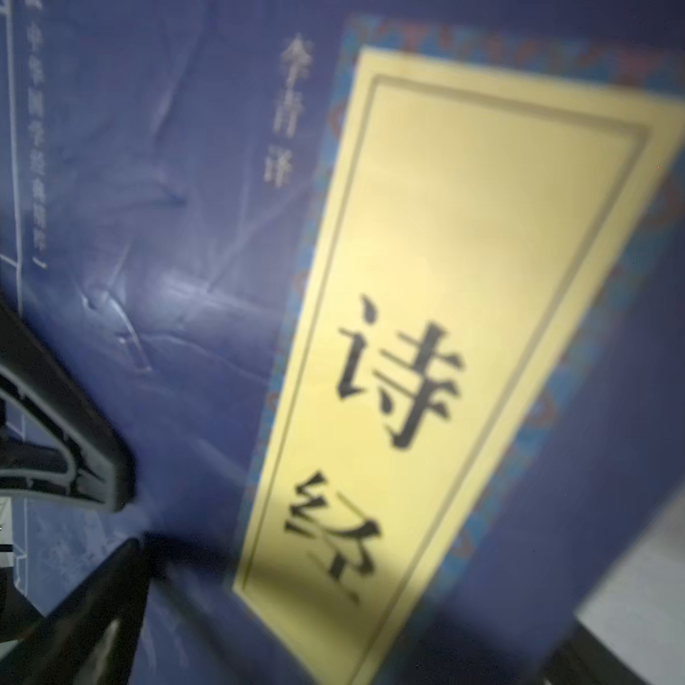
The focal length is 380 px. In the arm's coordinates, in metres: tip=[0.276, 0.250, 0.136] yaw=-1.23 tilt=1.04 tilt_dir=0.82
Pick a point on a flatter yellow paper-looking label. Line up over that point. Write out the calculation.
Flatter yellow paper-looking label: at (498, 177)
Spot straight below the gripper: (299, 560)
Gap right in the image ~ 0.064 m
Gap up in the image ~ 0.042 m
Image right, in the arm's axes = (cos(yaw), sin(yaw)) = (cos(-1.23), sin(-1.23)) = (0.334, -0.942)
Image up, in the arm's axes = (-sin(yaw), cos(yaw)) = (0.942, 0.334)
Move = gap right * image right + gap up * image up = 0.064 * (0.334, -0.942) + 0.042 * (0.942, 0.334) = (0.061, -0.046) m
Goal = tip + move = (0.276, 0.250) + (0.061, -0.046) = (0.337, 0.204) m
Distance to move = sqrt(0.061**2 + (-0.046)**2) = 0.076 m
Lined up before the move (within 0.02 m)? 0.076 >= 0.02, so no
